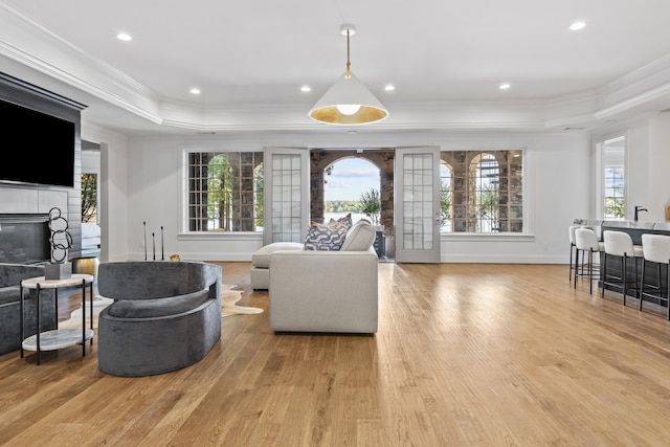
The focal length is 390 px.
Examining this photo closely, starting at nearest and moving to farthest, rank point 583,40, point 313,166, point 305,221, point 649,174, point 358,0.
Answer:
point 358,0 → point 583,40 → point 649,174 → point 305,221 → point 313,166

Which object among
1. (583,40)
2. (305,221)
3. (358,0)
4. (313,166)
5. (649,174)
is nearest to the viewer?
(358,0)

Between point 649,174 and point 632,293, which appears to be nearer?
point 632,293

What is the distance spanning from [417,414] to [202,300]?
5.35ft

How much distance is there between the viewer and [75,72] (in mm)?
4629

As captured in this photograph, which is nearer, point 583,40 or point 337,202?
point 583,40

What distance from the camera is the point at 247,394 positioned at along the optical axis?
6.95 ft

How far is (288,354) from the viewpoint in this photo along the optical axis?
2.72 metres

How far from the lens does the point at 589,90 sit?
6.26 meters

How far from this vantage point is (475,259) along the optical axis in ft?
25.0

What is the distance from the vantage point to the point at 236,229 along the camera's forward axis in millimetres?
8336

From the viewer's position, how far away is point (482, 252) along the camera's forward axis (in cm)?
762

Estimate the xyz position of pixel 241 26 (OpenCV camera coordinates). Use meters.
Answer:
(-0.97, -2.05, 4.09)

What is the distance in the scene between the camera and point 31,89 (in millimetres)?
4555

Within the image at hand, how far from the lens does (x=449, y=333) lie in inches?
126

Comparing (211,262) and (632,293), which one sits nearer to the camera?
(632,293)

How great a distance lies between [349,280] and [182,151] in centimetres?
602

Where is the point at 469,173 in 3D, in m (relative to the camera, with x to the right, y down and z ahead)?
(2.93, -1.09, 8.56)

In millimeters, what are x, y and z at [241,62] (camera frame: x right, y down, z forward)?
(-1211, -2084, 5086)

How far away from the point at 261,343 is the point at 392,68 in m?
4.00

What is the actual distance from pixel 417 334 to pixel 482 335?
51cm

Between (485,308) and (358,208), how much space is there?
8.13m

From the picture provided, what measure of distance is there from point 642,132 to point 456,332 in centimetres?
518
